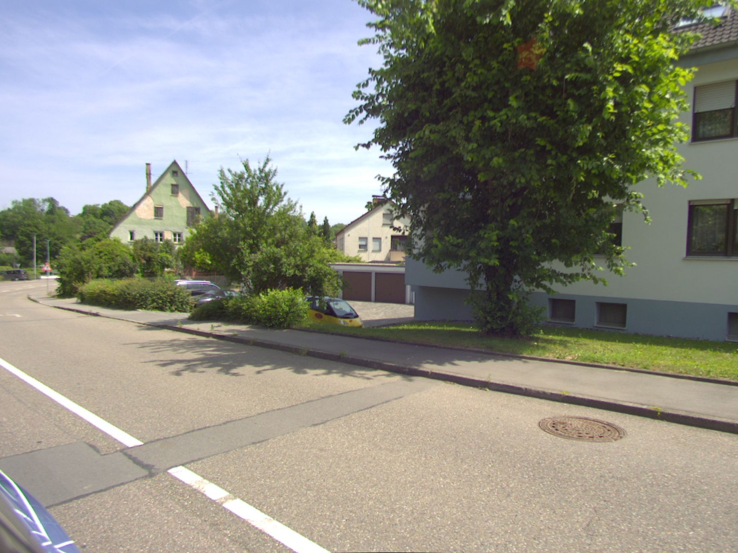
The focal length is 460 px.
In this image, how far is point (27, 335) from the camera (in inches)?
428

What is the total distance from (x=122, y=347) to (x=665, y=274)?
1208 cm

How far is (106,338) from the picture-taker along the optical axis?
10.3 metres

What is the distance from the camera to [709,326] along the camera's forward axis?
33.9ft

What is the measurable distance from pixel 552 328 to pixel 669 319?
348 cm

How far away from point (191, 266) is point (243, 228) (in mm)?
35551

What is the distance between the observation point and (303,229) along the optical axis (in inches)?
609

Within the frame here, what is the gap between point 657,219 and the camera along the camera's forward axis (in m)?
11.0

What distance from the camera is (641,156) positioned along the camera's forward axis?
719 cm

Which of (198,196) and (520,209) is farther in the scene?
(198,196)

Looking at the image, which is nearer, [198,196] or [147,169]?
[198,196]

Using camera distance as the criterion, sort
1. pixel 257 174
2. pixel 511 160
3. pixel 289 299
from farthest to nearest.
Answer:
pixel 257 174, pixel 289 299, pixel 511 160

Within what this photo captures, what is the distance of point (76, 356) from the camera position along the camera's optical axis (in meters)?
8.07

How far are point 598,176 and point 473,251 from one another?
2505 millimetres

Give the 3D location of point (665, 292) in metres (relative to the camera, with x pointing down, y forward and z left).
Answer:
(0.39, 10.92, -7.26)

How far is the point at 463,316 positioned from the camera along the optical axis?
13115 mm

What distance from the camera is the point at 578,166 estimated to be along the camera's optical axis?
777 centimetres

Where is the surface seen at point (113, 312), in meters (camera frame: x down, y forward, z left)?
(1.30, 17.64, 9.49)

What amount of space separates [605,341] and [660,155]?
10.6ft

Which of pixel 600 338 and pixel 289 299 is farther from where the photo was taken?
pixel 289 299

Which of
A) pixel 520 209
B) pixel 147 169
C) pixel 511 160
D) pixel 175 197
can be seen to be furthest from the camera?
pixel 147 169

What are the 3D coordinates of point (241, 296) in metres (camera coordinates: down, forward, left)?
(0.57, 13.66, 3.70)

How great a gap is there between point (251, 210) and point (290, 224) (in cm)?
184
